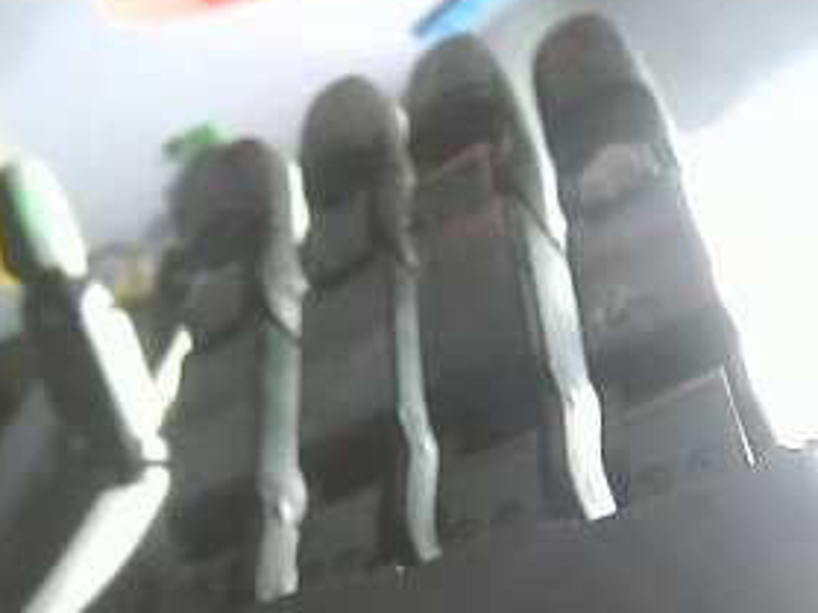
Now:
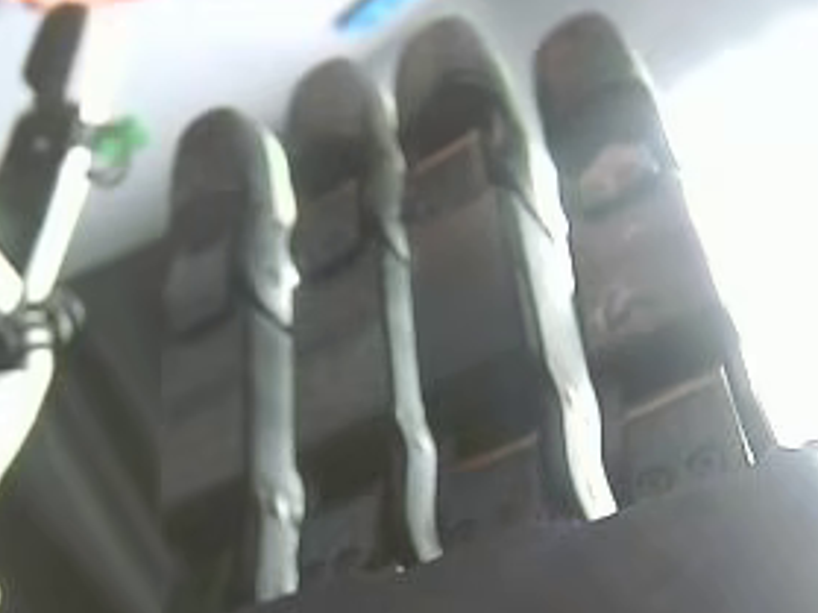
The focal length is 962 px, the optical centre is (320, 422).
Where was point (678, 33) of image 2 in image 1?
[765, 37]
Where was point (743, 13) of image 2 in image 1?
out of view
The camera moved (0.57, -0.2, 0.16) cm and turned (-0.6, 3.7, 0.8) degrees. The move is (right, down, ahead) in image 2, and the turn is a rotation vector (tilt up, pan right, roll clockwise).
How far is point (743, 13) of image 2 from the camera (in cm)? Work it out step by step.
Same point in image 1: out of view, so can't triangulate
Depth ≈ 43.4 cm
